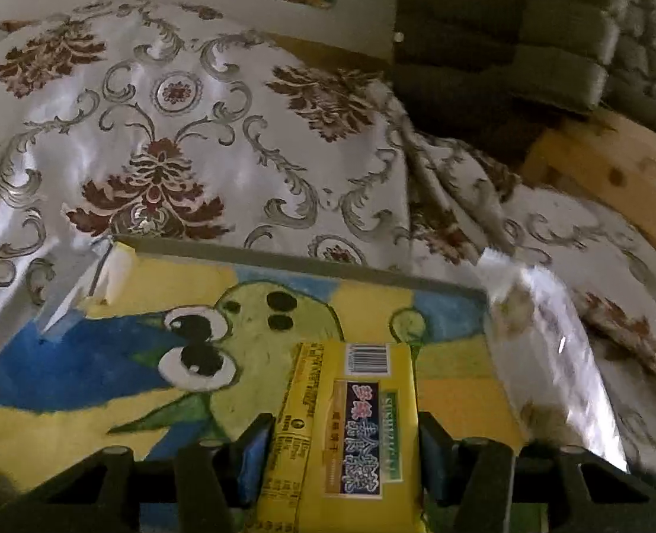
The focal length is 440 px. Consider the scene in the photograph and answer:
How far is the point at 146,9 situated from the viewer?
55.7 centimetres

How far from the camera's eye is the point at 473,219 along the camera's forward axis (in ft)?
1.740

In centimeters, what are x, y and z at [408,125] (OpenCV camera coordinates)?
(12.5, -22.6, 67.0)

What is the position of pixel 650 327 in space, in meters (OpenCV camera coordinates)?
(0.316, 0.051, 0.344)

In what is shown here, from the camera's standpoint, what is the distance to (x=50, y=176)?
37.9cm

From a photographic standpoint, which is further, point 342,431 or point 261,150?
point 261,150

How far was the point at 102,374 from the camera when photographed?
10.43 inches

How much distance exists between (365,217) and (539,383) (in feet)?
1.198

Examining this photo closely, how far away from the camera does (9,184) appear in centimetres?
35.0

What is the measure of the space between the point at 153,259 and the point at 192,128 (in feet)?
0.657

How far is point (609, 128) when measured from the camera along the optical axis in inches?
20.48

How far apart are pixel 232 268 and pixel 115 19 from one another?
18.22 inches

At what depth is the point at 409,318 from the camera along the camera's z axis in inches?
14.72

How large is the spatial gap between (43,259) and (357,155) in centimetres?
39.5

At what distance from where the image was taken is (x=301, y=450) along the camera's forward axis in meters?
0.119

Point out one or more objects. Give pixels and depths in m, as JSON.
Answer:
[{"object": "flat yellow snack packet", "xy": [342, 434], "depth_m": 0.125}, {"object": "shallow tray", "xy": [280, 262], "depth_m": 0.385}, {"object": "bed", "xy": [162, 143], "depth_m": 0.464}]

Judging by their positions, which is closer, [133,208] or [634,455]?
[634,455]

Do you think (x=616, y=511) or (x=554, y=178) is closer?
(x=616, y=511)
